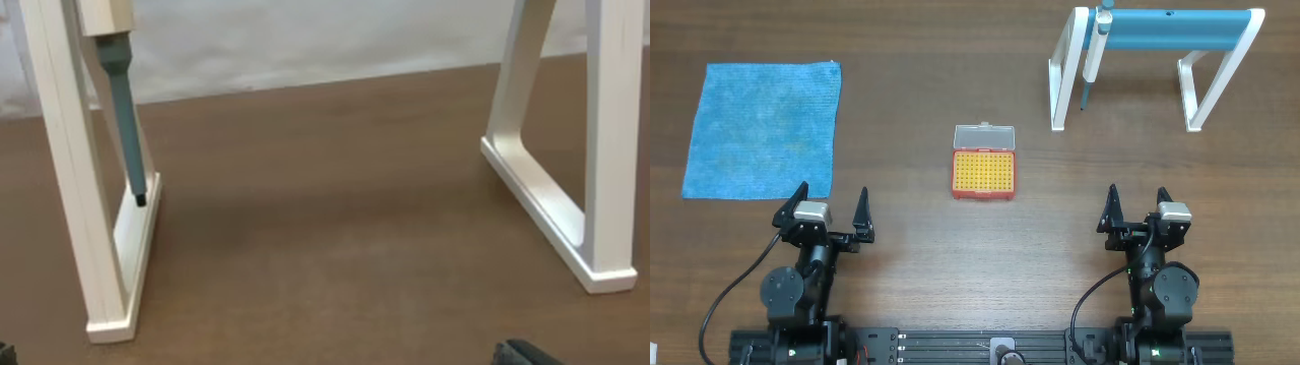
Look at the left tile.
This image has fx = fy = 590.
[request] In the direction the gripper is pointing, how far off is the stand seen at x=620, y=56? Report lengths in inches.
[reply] The stand seen at x=620, y=56 is 8.4 inches ahead.
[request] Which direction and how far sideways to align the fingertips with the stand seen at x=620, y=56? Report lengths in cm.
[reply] Roughly 17.8 centimetres right.
